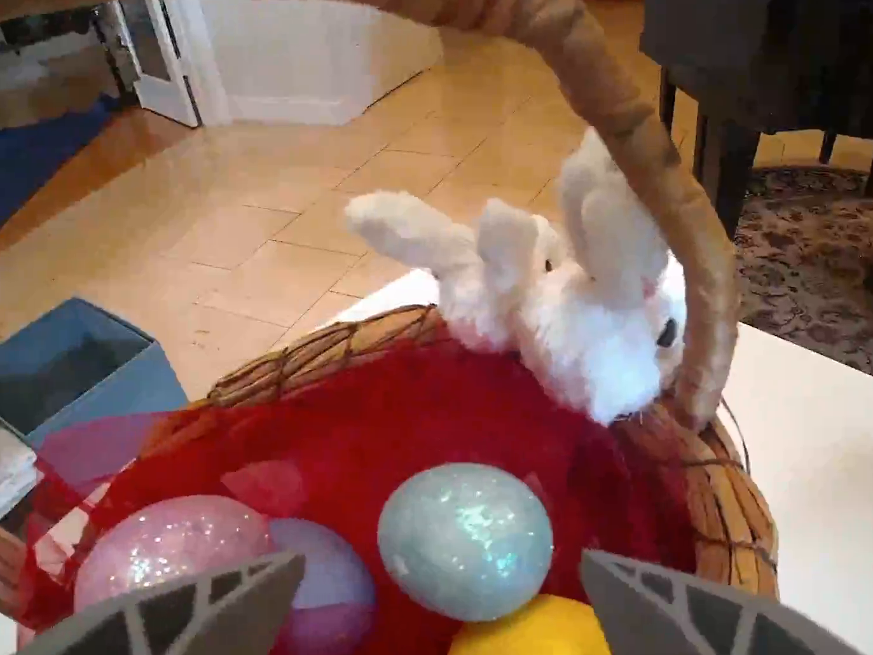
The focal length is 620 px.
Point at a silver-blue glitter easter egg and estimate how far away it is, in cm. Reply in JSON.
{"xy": [467, 537], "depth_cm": 14.7}
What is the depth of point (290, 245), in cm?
214.6
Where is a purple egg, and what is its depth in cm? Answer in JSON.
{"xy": [330, 620], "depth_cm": 16.4}
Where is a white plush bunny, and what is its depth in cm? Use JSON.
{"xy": [483, 265], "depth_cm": 20.9}
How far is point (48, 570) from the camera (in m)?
0.160
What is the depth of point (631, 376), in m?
0.204
